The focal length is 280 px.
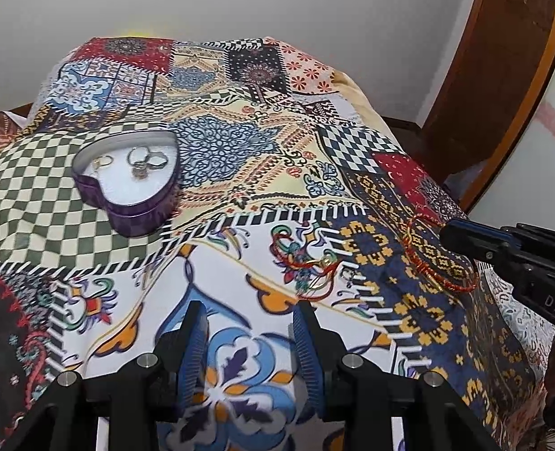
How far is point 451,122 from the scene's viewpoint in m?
1.609

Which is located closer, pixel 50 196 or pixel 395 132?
pixel 50 196

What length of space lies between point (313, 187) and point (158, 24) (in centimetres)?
133.7

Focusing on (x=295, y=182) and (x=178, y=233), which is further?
(x=295, y=182)

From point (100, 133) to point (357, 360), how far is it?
31.1cm

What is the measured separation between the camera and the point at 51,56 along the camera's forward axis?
82.1 cm

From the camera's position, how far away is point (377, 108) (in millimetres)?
1845

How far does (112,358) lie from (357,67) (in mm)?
1880

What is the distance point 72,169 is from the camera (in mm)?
176

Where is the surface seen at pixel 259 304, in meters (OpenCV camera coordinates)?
(-0.009, 0.043, 0.145)

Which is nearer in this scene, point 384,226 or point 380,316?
point 380,316

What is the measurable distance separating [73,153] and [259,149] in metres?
0.193

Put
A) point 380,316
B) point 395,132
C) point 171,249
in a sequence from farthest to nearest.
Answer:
point 395,132
point 171,249
point 380,316

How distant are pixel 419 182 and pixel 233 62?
54.7cm

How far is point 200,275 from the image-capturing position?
0.150m

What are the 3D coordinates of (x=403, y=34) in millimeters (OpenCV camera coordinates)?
(861, -1257, 1362)

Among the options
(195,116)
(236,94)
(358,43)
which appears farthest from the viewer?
(358,43)

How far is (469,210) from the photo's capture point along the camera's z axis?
1.079 metres

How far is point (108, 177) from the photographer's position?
191 millimetres

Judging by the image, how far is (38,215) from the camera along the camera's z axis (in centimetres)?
17.1

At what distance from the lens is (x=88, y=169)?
19.3 cm

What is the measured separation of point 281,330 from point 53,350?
0.138 meters

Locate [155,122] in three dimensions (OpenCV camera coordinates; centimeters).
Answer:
(-13.6, -11.9, 27.8)
